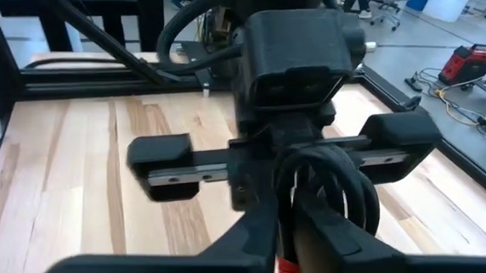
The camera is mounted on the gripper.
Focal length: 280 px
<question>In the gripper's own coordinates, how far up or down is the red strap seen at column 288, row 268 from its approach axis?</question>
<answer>1.9 centimetres down</answer>
